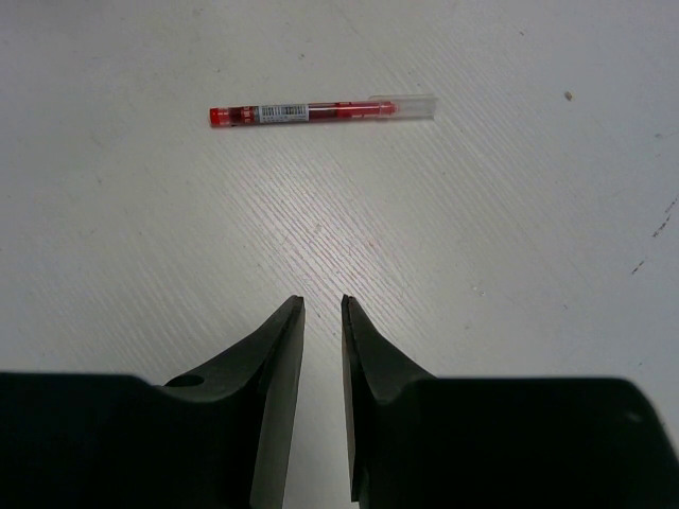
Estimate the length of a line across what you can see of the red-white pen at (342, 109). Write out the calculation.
True span ~ 14.2 cm
Opposite edges: (210, 115), (435, 106)
Span in pixels = sqrt((435 - 210)**2 + (115 - 106)**2) = 225 px
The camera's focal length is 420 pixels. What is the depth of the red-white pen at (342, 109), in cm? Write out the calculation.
Distance from the camera = focal length * true span / span in pixels = 420 * 14.2 / 225 = 26.5 cm
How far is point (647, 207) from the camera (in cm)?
28.5
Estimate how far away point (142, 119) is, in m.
0.242
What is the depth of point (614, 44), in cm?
30.2
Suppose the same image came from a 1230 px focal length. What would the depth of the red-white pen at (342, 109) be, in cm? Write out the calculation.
Distance from the camera = focal length * true span / span in pixels = 1230 * 14.2 / 225 = 77.6 cm
